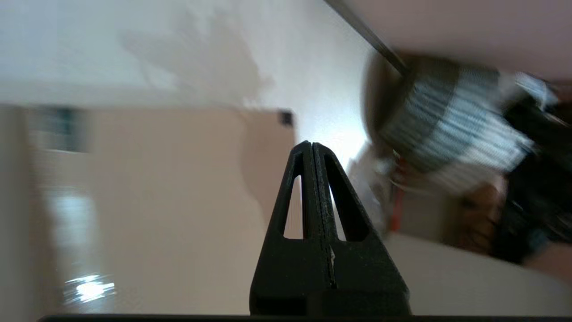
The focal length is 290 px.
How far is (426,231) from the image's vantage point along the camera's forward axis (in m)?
0.963

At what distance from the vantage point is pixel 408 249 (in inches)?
34.95

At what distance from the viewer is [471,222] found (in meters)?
0.862

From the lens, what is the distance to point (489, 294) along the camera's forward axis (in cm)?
73.1

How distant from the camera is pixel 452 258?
0.826 metres

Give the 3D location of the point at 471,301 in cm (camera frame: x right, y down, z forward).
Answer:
(48.5, 35.3, 73.8)

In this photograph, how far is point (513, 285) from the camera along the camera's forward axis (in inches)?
28.60

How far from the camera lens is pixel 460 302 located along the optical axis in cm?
74.7

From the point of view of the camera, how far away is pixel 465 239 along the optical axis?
0.879 meters

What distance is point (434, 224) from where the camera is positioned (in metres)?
0.961
